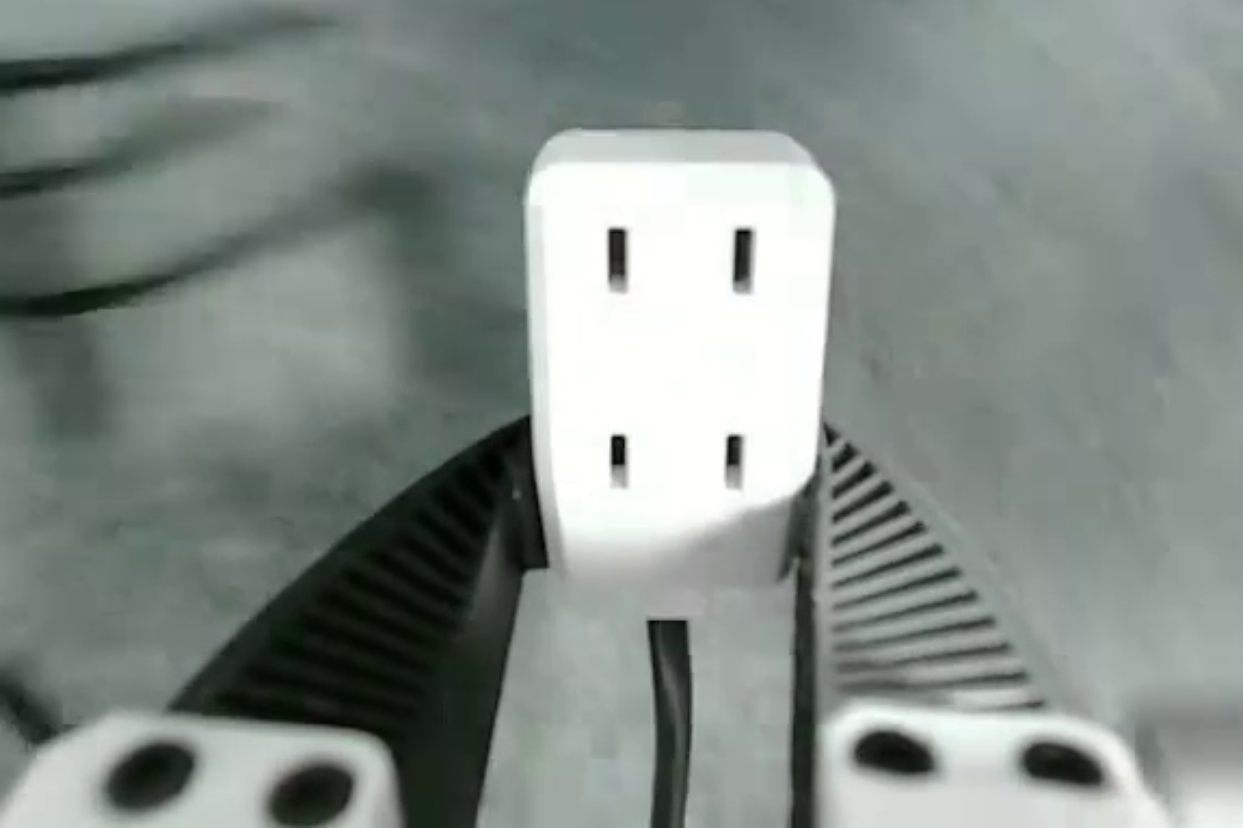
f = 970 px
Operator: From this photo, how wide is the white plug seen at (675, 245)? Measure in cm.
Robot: around 3.2 centimetres
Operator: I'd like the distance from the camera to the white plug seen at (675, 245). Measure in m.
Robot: around 0.101 metres
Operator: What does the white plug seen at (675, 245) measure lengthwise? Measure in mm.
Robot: around 55 millimetres
